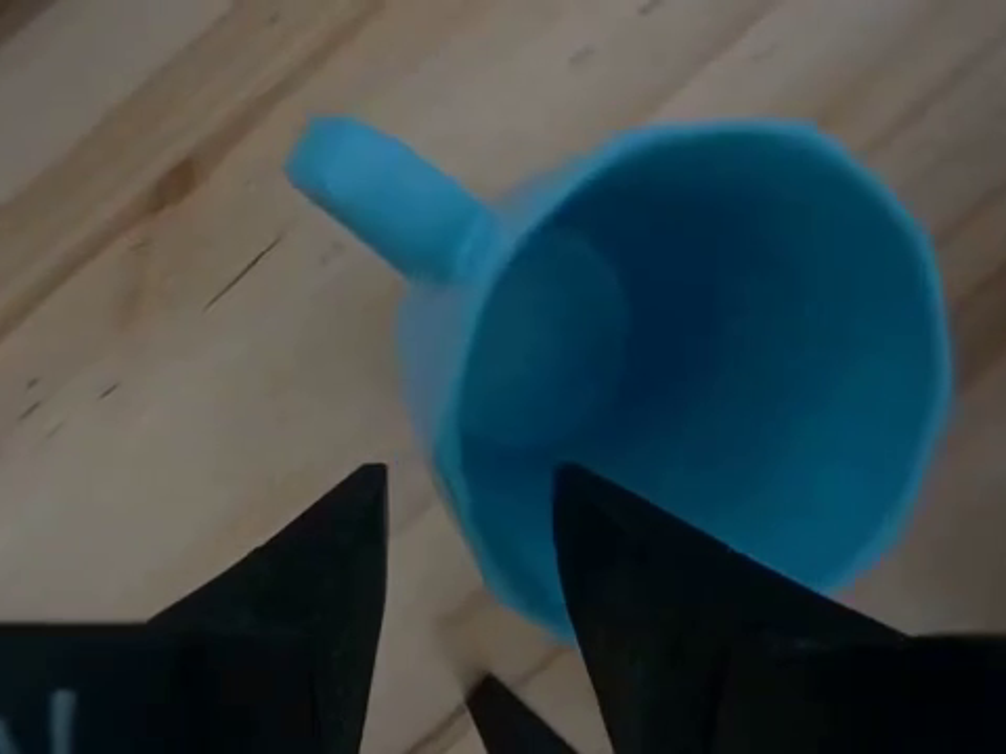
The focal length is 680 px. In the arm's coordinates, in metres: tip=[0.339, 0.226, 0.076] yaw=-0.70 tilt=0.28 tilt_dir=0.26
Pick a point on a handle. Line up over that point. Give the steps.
Handle: pixel (374, 185)
Spot straight below the gripper: (482, 501)
Gap right in the image ≈ -0.017 m
Gap up in the image ≈ 0.050 m
Image right, in the arm's axes = (cos(yaw), sin(yaw)) = (cos(-0.70), sin(-0.70)) = (0.765, -0.644)
Image up, in the arm's axes = (-sin(yaw), cos(yaw)) = (0.644, 0.765)
Move = gap right × image right + gap up × image up = -0.017 × (0.765, -0.644) + 0.050 × (0.644, 0.765) = (0.019, 0.049) m
Goal = tip + move = (0.339, 0.226) + (0.019, 0.049) = (0.358, 0.275) m
Distance to move = √(0.019² + 0.049²) = 0.053 m
Lined up before the move (within 0.02 m)? 0.053 ≥ 0.02, so no
